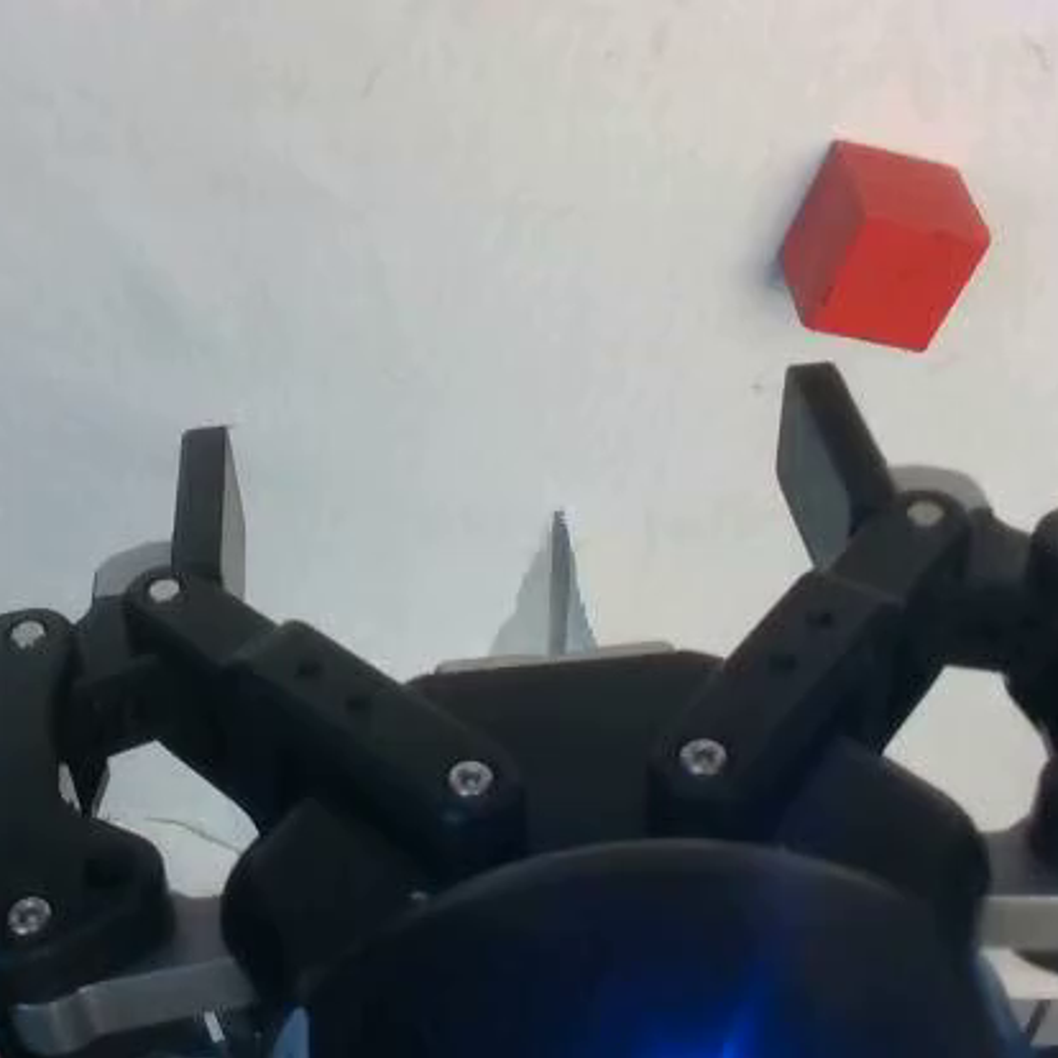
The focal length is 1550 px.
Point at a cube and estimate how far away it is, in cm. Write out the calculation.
Position in the image: (880, 244)
Endpoints: (789, 224), (975, 271)
Apparent span = sqrt((975 - 789)**2 + (271 - 224)**2) = 192 px
Actual span ~ 7.0 cm
Distance from the camera = focal length * actual span / apparent span = 1550 * 7.0 / 192 = 56.5 cm
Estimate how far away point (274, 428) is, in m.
0.668
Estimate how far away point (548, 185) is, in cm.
58.1
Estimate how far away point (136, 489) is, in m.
0.695
